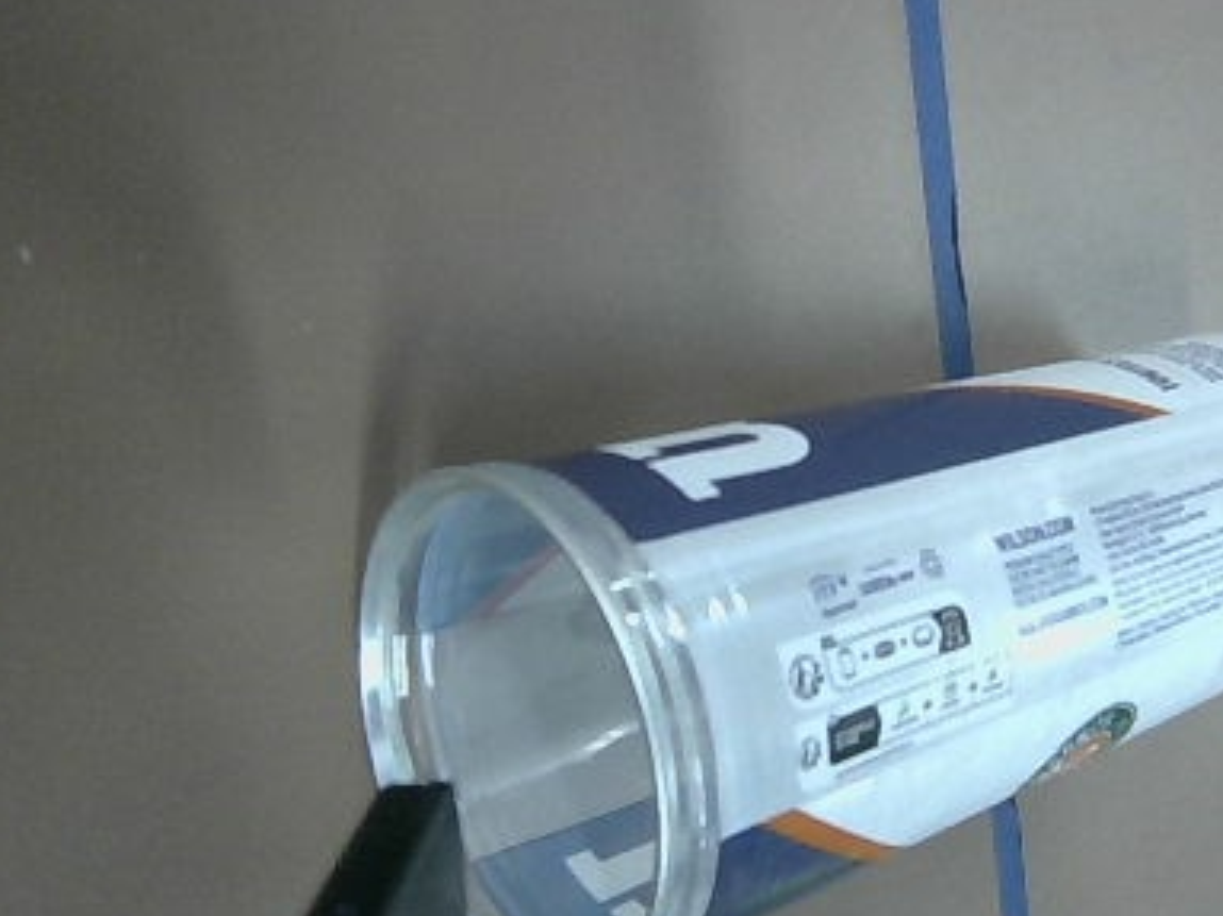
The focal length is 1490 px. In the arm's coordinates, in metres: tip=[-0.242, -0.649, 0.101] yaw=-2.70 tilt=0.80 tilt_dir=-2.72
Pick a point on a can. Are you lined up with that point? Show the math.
Can: at (707, 668)
Going straight down, the gripper lands at: (683, 706)
Error right in the image ≈ 0.005 m
Error up in the image ≈ 0.003 m
Image right, in the arm's axes = (cos(yaw), sin(yaw)) = (cos(-2.70), sin(-2.70)) = (-0.904, -0.427)
Image up, in the arm's axes = (-sin(yaw), cos(yaw)) = (0.427, -0.904)
Move = error right × image right + error up × image up = 0.005 × (-0.904, -0.427) + 0.003 × (0.427, -0.904) = (-0.003, -0.005) m
New position = tip + move = (-0.242, -0.649) + (-0.003, -0.005) = (-0.245, -0.654) m
Distance to move = √((-0.003)² + (-0.005)²) = 0.006 m
Lined up (within 0.02 m)? 0.006 < 0.02, so yes
